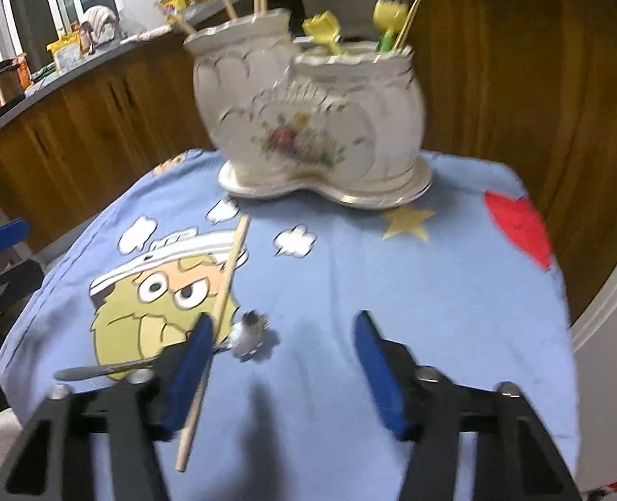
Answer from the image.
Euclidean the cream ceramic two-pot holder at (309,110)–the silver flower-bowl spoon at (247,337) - 14.1cm
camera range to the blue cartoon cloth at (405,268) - 18.0cm
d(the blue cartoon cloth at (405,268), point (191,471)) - 16.8cm
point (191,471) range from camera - 10.4cm
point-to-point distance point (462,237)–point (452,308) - 6.1cm
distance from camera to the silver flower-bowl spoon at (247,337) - 15.3cm
